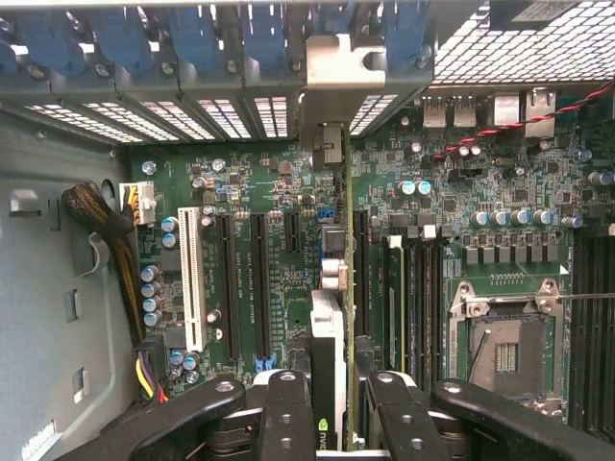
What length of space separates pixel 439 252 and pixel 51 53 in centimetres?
20.9

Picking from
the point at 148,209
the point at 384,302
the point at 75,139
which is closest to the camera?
the point at 75,139

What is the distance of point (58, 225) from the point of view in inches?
6.55

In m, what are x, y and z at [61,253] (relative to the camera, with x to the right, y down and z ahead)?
(-0.110, 0.008, 0.169)

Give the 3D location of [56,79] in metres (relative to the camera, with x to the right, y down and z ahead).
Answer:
(-0.079, -0.049, 0.118)

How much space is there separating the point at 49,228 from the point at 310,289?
0.142 meters

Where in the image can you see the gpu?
(328,323)

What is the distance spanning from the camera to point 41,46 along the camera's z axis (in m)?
0.107

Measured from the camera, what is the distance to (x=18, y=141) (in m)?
0.144

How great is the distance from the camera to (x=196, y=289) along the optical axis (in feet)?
0.734

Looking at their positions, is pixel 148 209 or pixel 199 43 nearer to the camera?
pixel 199 43

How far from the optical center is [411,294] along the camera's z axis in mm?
238

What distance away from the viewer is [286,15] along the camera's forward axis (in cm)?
11.2

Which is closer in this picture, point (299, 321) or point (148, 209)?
point (148, 209)

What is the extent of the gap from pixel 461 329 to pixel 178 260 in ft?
0.604

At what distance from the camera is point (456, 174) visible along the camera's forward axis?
23.2 cm

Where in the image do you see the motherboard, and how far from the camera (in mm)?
[245, 241], 234 mm

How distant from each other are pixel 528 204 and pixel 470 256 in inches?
2.04

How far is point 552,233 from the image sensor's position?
241 millimetres
